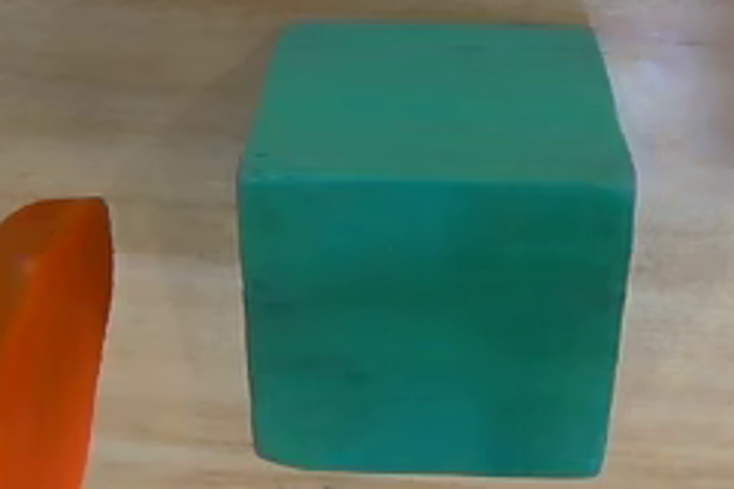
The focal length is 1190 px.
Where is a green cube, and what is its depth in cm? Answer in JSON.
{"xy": [439, 185], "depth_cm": 11.8}
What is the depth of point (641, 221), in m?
0.166
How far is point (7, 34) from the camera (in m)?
0.156
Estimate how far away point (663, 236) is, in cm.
16.7
